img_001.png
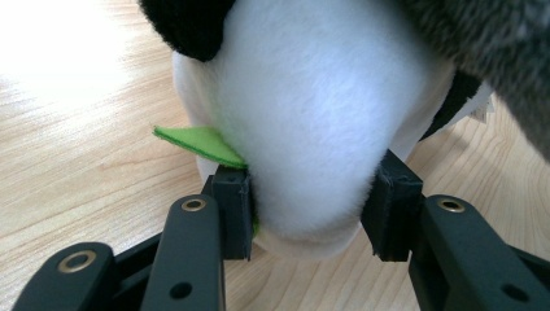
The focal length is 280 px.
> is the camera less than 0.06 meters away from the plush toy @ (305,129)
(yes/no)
no
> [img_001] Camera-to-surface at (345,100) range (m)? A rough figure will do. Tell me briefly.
0.08 meters or so.
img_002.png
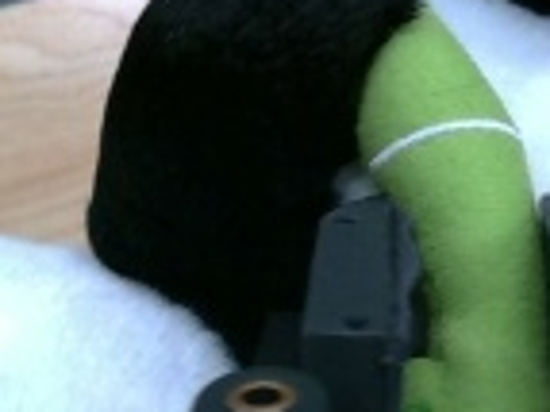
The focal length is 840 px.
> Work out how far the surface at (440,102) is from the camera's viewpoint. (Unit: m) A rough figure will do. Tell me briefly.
Maybe 0.11 meters.
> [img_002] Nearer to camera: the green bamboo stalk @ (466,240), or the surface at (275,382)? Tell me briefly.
Should be the surface at (275,382).
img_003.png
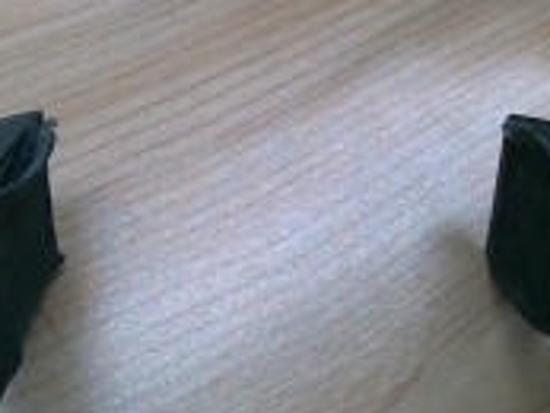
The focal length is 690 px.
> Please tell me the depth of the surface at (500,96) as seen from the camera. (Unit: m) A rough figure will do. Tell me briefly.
I'd estimate 0.12 meters.
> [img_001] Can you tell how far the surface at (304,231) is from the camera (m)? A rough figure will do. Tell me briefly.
Estimated at 0.09 meters.
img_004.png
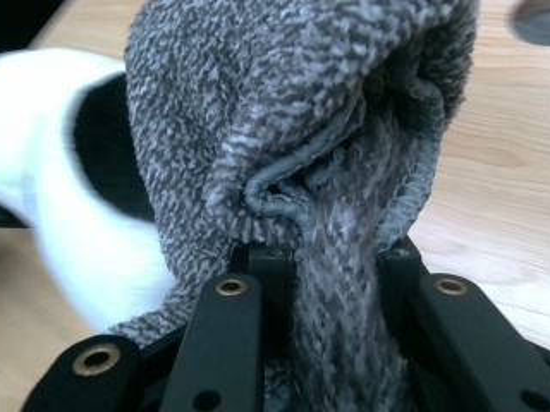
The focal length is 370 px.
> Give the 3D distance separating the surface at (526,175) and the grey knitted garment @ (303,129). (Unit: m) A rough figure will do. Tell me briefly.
Straight line: 0.18 meters.
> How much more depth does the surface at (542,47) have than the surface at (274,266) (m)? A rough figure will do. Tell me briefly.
by 0.14 meters
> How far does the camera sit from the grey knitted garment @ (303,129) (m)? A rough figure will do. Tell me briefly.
It's roughly 0.07 meters from the lens.
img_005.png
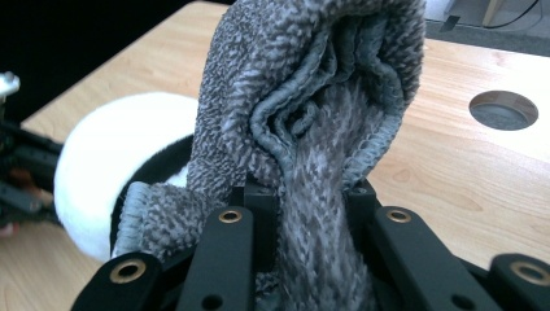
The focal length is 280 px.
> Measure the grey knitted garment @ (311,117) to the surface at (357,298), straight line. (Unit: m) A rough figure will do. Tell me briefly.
About 0.05 meters.
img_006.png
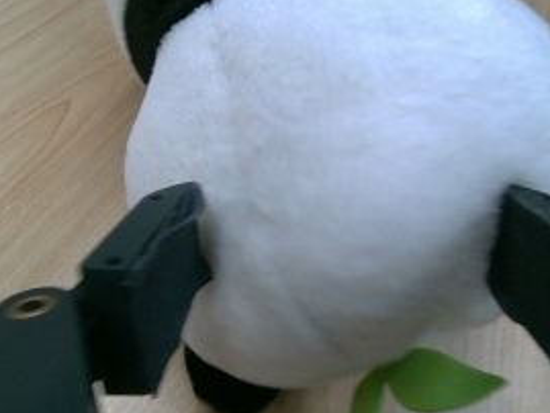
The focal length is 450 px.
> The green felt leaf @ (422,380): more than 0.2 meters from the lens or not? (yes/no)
no
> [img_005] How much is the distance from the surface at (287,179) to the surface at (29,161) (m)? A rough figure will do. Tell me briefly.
About 0.26 meters.
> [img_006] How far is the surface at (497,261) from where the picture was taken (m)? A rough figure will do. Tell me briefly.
0.09 meters.
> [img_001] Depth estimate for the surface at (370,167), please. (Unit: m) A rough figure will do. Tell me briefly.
Approximately 0.08 meters.
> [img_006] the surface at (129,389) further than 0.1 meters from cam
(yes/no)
no
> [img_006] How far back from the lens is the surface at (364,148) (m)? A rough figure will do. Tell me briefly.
Depth: 0.10 meters.
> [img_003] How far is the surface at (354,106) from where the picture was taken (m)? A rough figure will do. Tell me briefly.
Roughly 0.12 meters from the viewpoint.
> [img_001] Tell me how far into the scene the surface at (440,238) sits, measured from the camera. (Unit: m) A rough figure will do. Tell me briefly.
0.06 meters, roughly.
